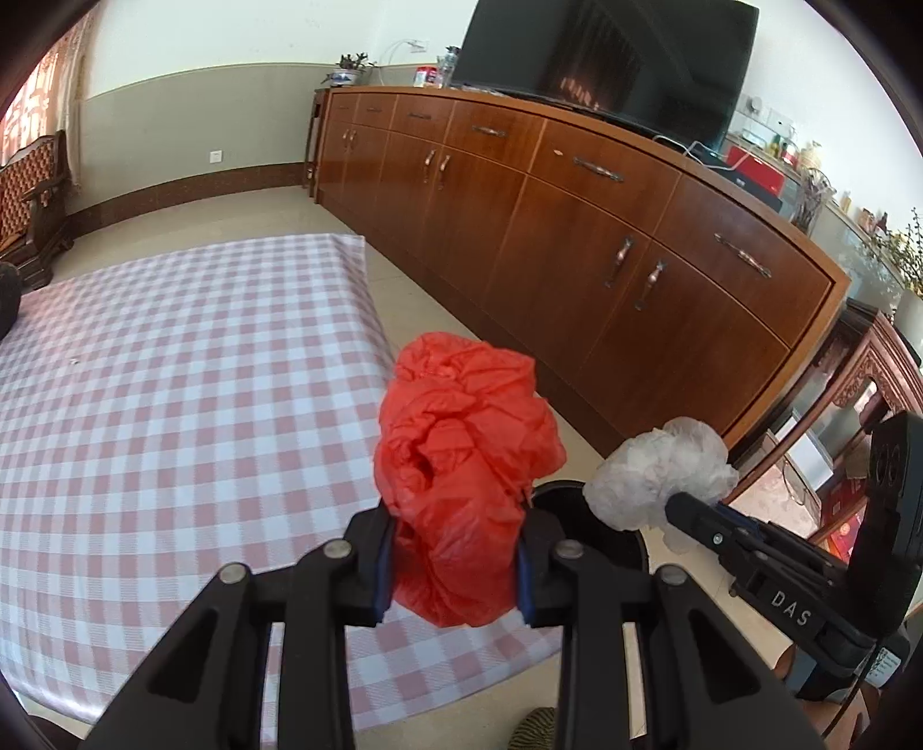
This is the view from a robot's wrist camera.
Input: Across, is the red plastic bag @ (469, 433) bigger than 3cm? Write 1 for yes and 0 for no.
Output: 1
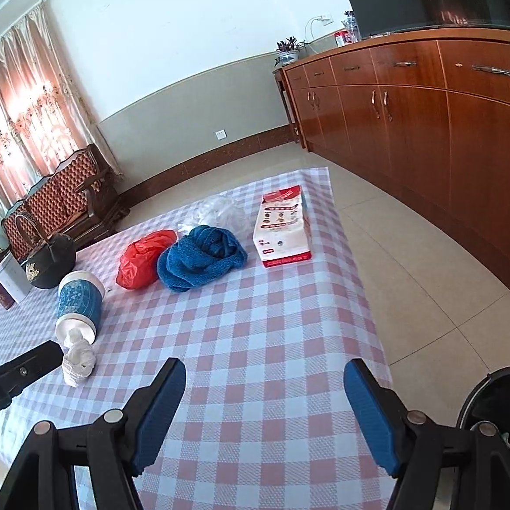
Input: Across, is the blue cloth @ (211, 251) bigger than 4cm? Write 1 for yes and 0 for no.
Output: 1
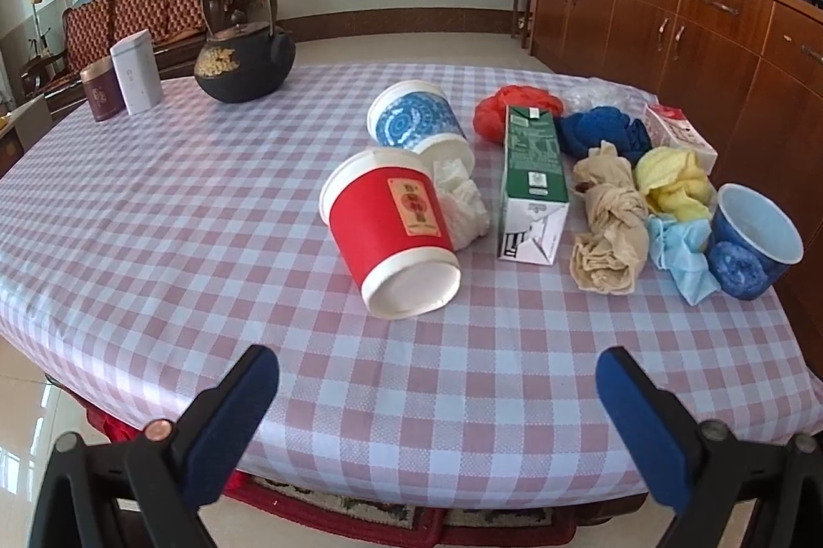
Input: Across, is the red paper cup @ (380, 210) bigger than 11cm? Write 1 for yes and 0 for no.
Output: 0
